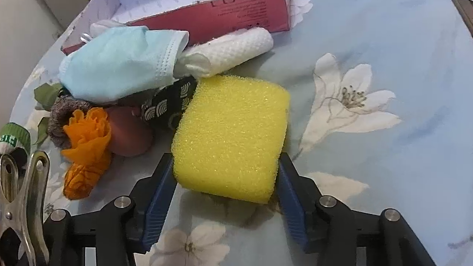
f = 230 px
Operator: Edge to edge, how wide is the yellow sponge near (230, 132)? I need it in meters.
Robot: Roughly 0.058 m
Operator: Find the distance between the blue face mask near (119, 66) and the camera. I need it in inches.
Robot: Roughly 5.4 in
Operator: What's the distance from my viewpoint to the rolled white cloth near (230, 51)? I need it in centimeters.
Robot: Roughly 15.0 cm
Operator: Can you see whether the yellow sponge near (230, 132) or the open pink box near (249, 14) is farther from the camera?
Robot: The open pink box
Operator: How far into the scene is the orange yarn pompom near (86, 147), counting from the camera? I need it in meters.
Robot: Roughly 0.120 m
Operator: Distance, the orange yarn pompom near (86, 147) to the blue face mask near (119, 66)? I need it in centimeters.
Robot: Roughly 5.7 cm
